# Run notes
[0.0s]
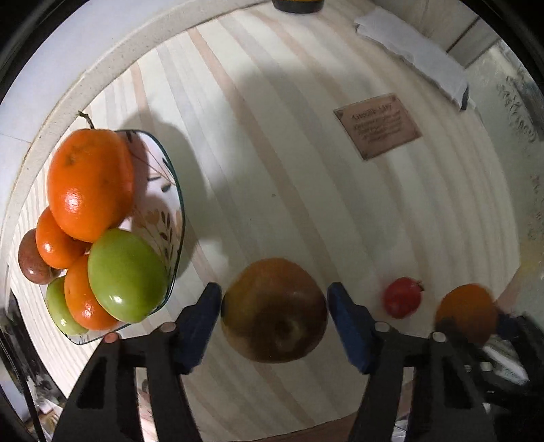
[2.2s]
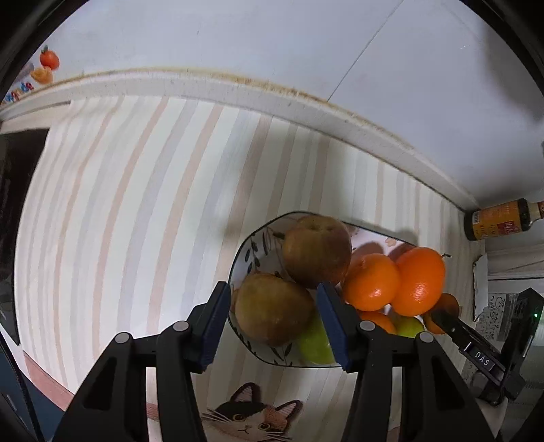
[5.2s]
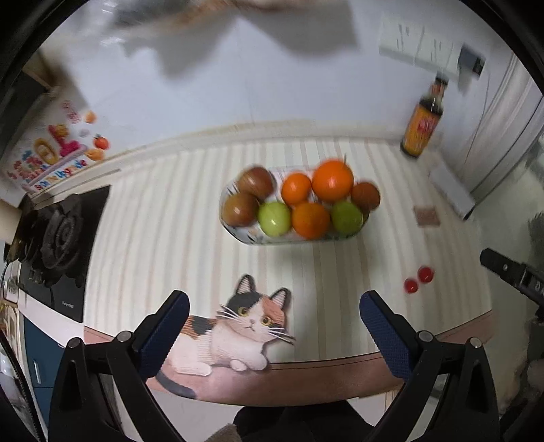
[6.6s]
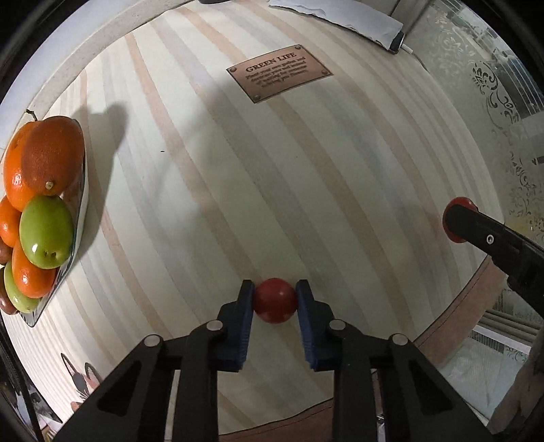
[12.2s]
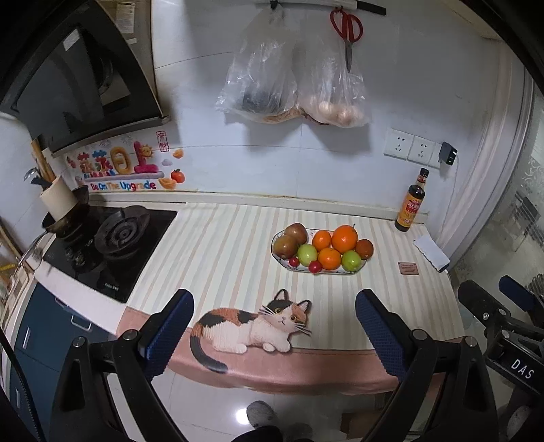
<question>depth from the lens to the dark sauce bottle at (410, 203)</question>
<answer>58.6 centimeters.</answer>
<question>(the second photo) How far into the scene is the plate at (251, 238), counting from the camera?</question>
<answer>18.7 centimeters.</answer>
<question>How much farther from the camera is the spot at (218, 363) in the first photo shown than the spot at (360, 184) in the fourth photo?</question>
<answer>2.3 centimeters.</answer>
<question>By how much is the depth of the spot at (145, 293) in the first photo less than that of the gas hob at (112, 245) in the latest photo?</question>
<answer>46.9 centimeters.</answer>
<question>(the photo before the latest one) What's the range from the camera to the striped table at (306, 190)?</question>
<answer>12.8 centimeters.</answer>
